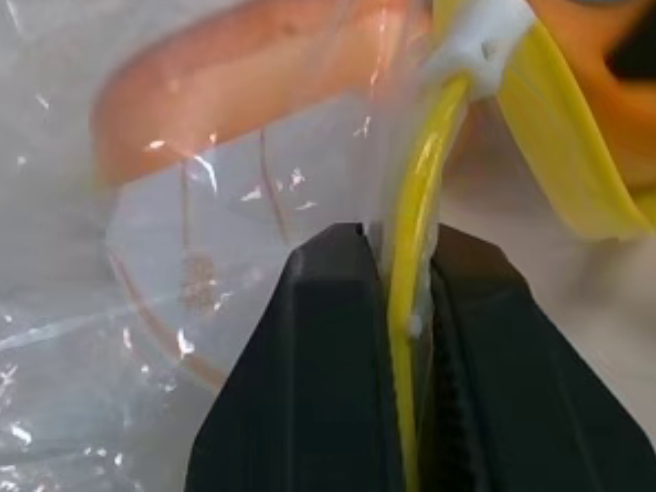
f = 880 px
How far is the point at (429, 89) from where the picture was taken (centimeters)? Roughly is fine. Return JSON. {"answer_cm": 8}
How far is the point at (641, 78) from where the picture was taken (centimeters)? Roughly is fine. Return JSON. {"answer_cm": 14}
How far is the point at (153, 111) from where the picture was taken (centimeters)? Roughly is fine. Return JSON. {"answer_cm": 16}
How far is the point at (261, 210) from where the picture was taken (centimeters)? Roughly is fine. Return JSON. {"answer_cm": 15}
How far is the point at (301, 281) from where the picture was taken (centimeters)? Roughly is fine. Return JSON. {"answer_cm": 8}
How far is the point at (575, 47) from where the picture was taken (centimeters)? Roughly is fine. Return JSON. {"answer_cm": 14}
